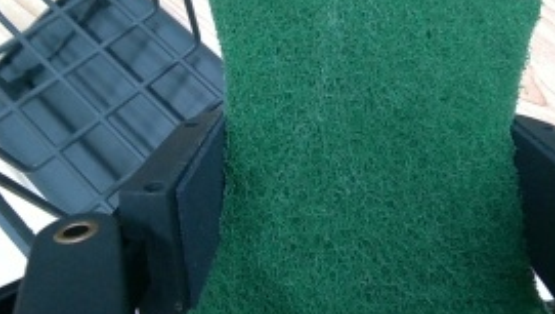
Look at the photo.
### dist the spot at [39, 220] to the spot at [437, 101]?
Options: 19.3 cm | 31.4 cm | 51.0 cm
19.3 cm

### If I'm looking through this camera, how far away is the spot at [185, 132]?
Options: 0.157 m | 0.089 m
0.089 m

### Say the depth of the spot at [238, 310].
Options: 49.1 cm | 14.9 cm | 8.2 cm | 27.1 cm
8.2 cm

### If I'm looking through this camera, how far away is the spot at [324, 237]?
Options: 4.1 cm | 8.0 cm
8.0 cm

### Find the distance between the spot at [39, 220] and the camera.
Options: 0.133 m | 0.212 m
0.212 m

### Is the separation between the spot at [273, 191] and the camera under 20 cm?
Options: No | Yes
Yes

